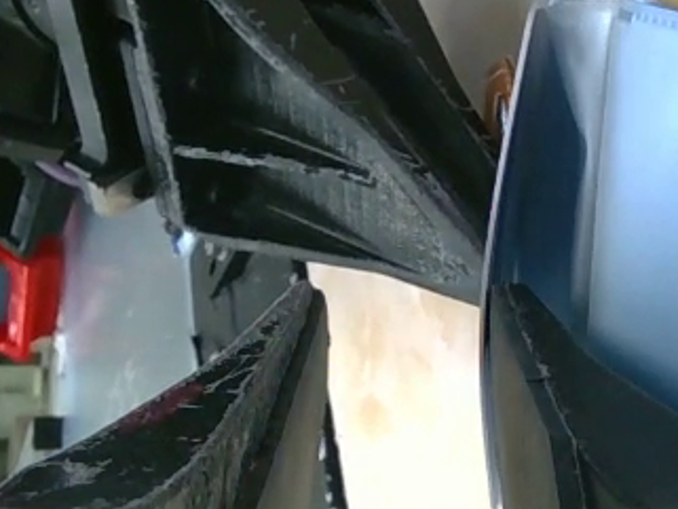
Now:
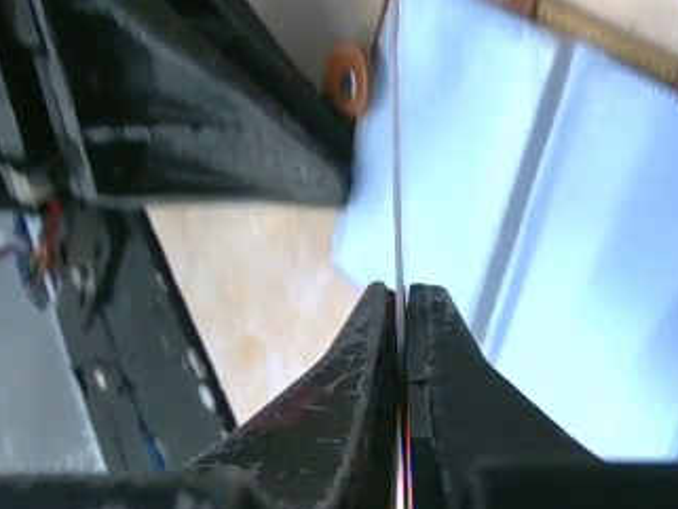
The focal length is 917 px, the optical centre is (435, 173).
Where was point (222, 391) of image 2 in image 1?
[336, 445]
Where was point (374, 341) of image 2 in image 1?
on the gripper
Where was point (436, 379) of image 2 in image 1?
on the gripper
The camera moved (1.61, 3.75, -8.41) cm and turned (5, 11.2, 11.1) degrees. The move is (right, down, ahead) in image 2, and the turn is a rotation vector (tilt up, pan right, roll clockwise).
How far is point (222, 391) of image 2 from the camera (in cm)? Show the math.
Same point in image 1: (336, 445)
Lens distortion: small
Without the rotation = (336, 445) rotated by (-5, -11.2, -11.1) degrees = (210, 579)
Parallax in y = 579 - 391 = 188 px
Pixels from centre = 579 - 173 = 406 px
Depth = (focal length * move down - pixels from centre * move ahead) / parallax = (917 * 3.75 - 406 * (-8.41)) / 188 = (3438.75 - (-3414.46)) / 188 = 6853.21 / 188 = 36.5 cm
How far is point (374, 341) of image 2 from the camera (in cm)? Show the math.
Same point in image 1: it moves with the camera, so can't triangulate
Depth: about 11.5 cm
